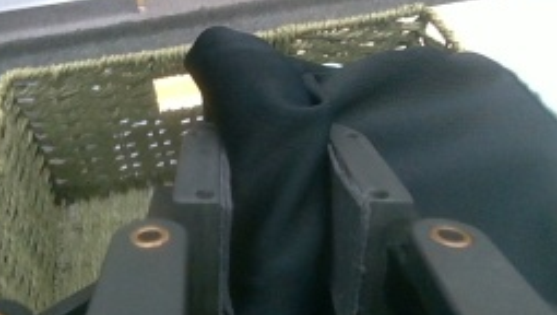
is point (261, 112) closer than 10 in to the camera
Yes.
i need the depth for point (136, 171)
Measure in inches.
Around 13 in.
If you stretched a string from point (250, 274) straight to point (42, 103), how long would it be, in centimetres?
Around 22 cm.
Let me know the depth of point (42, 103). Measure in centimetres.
Around 26 cm.
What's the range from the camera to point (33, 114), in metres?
Around 0.26 m.
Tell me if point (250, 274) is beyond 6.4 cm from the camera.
Yes.
